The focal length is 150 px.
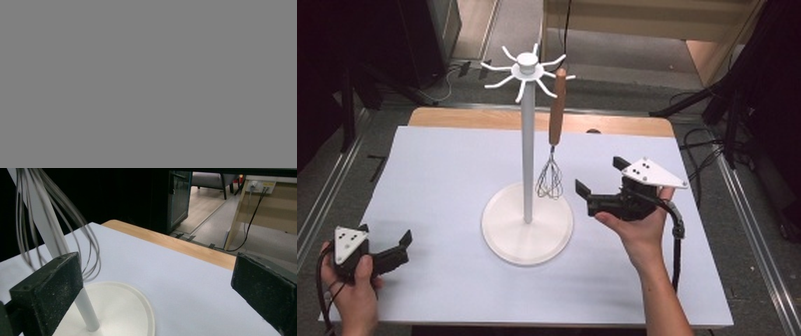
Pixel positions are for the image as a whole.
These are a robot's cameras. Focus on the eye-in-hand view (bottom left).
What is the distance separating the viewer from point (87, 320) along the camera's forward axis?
237 millimetres

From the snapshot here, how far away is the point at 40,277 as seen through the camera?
62 mm

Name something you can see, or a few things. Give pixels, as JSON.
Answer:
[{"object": "whisk wires", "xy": [53, 221]}]

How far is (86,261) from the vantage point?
0.423 meters

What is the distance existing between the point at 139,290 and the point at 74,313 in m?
0.129

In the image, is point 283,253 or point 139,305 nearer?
point 139,305

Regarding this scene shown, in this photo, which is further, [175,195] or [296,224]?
[175,195]

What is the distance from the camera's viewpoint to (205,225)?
2.129 metres

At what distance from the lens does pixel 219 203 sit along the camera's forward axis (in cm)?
280.5

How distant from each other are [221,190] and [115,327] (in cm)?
393.4

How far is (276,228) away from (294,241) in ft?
2.811

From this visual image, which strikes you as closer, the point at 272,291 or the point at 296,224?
the point at 272,291

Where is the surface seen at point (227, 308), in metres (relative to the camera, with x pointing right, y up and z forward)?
(0.151, -0.107, 0.286)

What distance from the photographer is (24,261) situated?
43.9cm

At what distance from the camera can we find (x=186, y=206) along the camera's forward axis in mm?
2218

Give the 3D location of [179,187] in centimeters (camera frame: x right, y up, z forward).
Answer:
(36.9, 75.7, 177.8)

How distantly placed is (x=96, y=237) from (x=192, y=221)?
198.5cm

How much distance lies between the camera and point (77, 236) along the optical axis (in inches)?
21.43
